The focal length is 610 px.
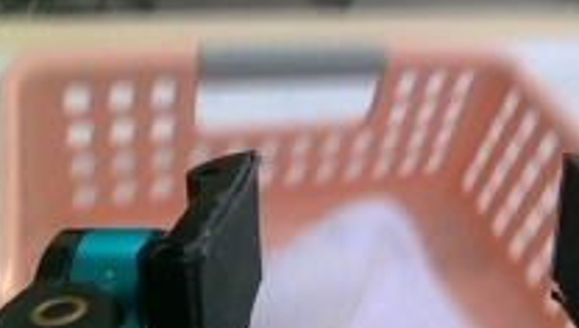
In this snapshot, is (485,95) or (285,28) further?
(285,28)

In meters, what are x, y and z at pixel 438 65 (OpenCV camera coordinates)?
(0.067, -0.044, 0.266)

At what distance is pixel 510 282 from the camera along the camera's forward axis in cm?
27.8

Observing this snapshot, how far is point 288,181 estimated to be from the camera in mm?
285

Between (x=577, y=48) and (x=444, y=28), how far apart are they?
115 millimetres

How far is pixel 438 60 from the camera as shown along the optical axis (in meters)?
0.265

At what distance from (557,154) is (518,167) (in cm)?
2.3

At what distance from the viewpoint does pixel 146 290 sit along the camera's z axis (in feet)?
0.244

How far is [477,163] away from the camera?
0.298 m

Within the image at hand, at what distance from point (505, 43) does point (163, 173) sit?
32.7 cm

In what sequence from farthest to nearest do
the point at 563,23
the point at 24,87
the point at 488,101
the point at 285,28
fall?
the point at 563,23, the point at 285,28, the point at 488,101, the point at 24,87

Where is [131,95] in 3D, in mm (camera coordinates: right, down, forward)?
(-59, -26, 237)

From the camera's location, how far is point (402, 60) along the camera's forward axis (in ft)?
0.856

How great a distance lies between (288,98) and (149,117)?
0.137 meters

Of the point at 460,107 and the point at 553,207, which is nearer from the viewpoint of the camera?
the point at 553,207

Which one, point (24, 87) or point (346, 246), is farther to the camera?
point (346, 246)

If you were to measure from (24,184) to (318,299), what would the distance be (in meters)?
0.130

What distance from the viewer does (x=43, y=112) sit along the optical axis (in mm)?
226

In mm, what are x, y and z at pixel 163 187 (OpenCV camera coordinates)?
(-53, 10, 264)

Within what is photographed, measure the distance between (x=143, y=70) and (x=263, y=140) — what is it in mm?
60

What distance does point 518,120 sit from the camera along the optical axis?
26.5 cm

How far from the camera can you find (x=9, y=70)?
0.699ft

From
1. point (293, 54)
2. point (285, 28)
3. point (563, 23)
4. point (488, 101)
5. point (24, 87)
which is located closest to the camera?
point (24, 87)
